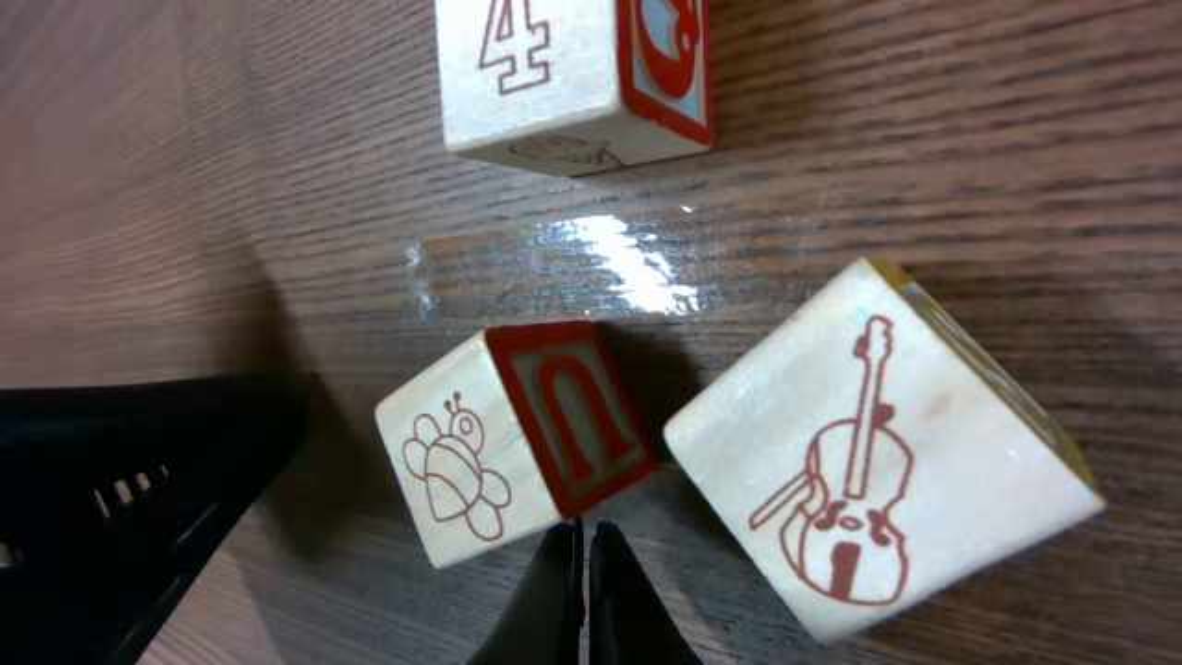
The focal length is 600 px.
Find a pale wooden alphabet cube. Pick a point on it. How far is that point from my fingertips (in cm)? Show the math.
Where the fingertips would meet: pixel (584, 550), depth ≈ 9.5 cm
Pale wooden alphabet cube: pixel (510, 425), depth ≈ 8.3 cm
Forward = object depth - fingertip depth = 8.3 - 9.5 = -1.2 cm
Right of the fingertips ≈ -1.0 cm
Down from the fingertips ≈ -2.2 cm
Distance = sqrt(forward^2 + right^2 + down^2) = sqrt((-1.2)^2 + (-1.0)^2 + (-2.2)^2) = 2.7 cm
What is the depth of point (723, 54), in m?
0.09
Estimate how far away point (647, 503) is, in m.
0.11
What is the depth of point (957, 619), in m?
0.08
